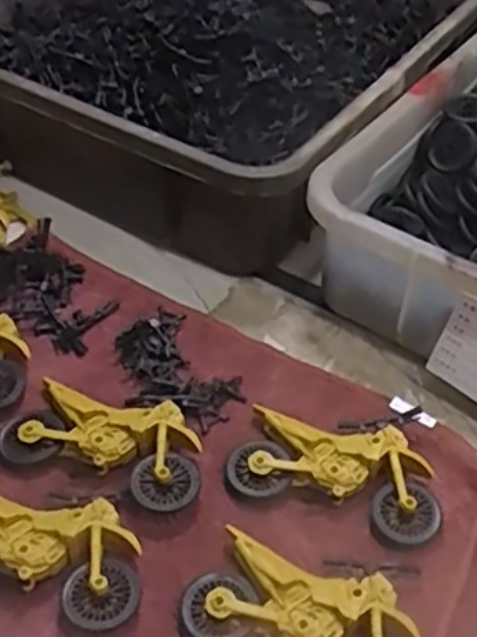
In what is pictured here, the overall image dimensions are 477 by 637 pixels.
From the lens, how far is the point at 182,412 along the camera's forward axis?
460 mm

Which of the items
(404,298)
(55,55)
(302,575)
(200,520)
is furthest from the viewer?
(55,55)

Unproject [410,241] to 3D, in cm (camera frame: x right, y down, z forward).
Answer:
(9.9, -4.4, 45.0)

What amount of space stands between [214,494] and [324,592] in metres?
0.087

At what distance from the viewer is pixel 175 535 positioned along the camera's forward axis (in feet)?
1.383

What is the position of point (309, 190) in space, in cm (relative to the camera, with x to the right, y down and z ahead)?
(4.4, -8.0, 49.0)

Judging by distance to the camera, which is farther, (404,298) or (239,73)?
(239,73)

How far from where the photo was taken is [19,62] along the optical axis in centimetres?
63.7

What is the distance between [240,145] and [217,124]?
0.084ft

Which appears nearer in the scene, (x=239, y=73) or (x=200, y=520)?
(x=200, y=520)

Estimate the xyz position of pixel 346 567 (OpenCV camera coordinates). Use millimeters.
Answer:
(55, 125, 398)

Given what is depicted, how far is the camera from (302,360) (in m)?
0.521

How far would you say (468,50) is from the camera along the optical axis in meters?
0.617

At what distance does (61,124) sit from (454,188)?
0.290 meters

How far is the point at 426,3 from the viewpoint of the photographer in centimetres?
83.5

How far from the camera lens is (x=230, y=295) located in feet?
1.845

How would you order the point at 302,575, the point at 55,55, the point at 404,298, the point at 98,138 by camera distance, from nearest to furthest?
the point at 302,575 → the point at 404,298 → the point at 98,138 → the point at 55,55

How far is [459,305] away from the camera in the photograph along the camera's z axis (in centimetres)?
46.2

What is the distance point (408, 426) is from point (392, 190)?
197mm

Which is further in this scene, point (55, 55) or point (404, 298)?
point (55, 55)

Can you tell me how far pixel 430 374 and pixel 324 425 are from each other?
0.301 feet

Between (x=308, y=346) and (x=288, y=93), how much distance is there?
9.43 inches

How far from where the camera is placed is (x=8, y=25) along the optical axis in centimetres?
67.5
